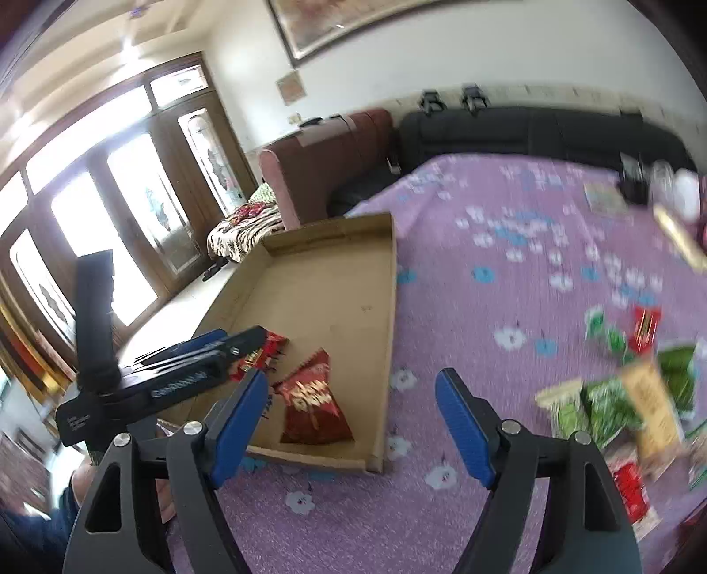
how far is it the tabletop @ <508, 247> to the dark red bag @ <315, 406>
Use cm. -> 26.8
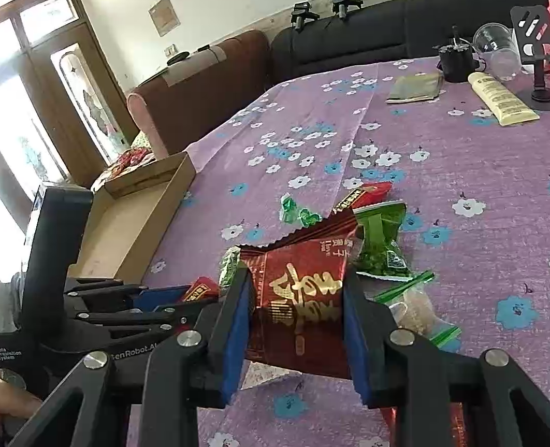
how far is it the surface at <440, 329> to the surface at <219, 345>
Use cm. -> 13.2
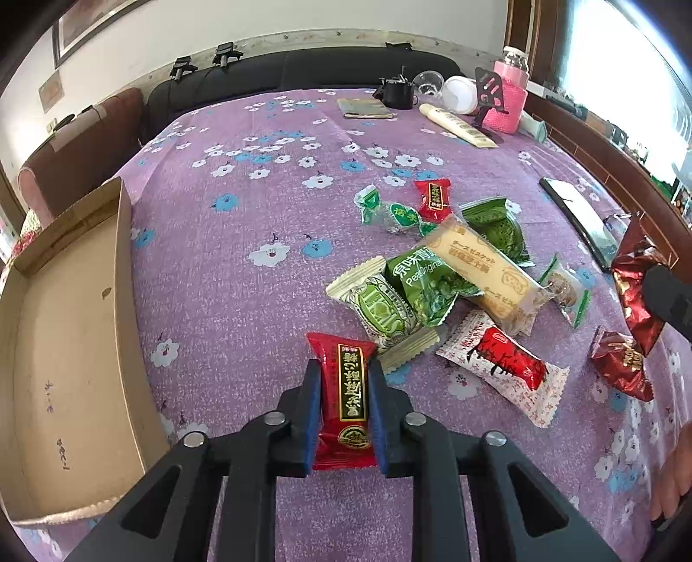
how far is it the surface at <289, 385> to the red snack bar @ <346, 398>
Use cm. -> 3.5
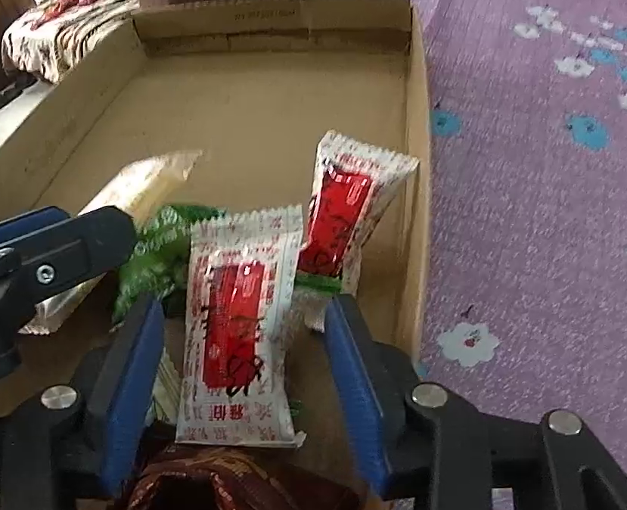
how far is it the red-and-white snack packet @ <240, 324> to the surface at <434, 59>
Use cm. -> 22.7
